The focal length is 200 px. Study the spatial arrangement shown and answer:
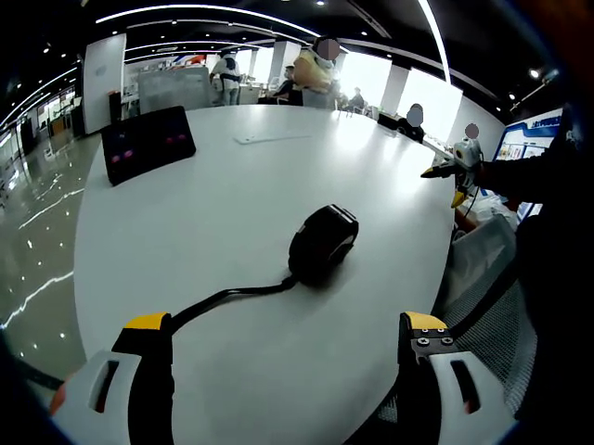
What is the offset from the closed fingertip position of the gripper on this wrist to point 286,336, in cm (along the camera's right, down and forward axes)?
(-1.0, 5.8, 6.7)

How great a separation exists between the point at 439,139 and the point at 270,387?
5.925 meters

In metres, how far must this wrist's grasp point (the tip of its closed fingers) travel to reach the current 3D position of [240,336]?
0.096

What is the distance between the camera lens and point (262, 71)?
16.242ft

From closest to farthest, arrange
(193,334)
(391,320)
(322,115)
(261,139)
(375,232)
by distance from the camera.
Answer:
1. (193,334)
2. (391,320)
3. (375,232)
4. (261,139)
5. (322,115)

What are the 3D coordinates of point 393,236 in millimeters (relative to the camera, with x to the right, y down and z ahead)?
(200, 21, 349)

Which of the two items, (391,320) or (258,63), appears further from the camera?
(258,63)

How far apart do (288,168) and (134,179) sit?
1.215 feet

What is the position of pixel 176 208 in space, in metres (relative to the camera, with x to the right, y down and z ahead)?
(-0.193, -0.030, 0.289)

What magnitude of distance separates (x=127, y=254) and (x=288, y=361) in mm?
252

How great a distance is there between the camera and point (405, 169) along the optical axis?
0.704 metres

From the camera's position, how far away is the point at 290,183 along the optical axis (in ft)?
1.352

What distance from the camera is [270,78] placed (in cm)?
501.2

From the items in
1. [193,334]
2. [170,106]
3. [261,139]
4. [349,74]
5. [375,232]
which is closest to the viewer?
[193,334]

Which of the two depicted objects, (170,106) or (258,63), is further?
(258,63)

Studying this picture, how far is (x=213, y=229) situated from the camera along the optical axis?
273 millimetres

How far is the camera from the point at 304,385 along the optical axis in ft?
0.481

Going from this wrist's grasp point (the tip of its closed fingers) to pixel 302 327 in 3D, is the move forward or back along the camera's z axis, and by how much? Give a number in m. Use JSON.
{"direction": "forward", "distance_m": 0.078}

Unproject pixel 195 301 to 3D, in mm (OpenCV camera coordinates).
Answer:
(-107, 84, 188)

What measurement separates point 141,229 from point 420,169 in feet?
3.506

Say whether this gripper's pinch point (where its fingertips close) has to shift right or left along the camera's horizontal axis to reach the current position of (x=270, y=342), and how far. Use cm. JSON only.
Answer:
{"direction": "left", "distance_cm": 2.5}

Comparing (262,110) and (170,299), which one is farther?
(262,110)

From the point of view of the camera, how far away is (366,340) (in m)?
0.194

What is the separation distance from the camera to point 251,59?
4561 millimetres

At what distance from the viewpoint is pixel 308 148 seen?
597 millimetres

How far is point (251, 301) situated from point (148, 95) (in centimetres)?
119.3

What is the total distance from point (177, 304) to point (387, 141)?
51.66 inches
